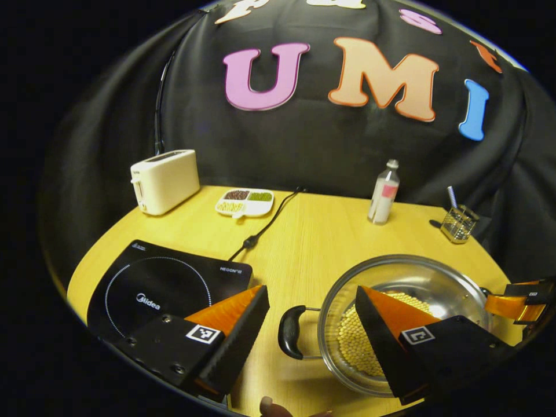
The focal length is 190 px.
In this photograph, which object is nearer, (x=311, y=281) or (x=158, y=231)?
(x=311, y=281)

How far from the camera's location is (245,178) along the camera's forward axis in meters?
0.68

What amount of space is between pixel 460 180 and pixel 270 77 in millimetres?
779

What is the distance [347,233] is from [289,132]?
15.15 inches

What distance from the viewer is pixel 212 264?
0.27 m

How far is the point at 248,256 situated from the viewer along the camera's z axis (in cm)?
35.0

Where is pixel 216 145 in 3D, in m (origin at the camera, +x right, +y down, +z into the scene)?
(-0.238, -0.263, 0.635)

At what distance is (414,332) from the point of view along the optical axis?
0.175 ft

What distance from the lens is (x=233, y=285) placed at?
0.761ft

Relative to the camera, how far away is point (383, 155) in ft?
1.59

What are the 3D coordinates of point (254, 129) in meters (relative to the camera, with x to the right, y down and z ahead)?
(-0.088, -0.294, 0.562)

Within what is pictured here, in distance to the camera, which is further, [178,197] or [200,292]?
[178,197]

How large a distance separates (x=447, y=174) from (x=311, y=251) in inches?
22.96

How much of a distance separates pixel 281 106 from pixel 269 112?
0.05 metres

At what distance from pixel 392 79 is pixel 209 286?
0.68 meters

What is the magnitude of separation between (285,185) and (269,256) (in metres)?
0.36

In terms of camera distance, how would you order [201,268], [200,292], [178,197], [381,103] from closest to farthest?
[200,292] → [201,268] → [381,103] → [178,197]

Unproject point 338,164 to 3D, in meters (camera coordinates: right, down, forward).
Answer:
(0.187, -0.162, 0.549)

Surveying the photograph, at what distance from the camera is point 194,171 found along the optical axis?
0.57 metres

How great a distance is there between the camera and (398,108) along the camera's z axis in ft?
1.24

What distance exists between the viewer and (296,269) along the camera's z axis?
318mm

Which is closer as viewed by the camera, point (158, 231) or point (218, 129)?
point (158, 231)

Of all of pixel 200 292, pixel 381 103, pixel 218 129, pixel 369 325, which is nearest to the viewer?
pixel 369 325
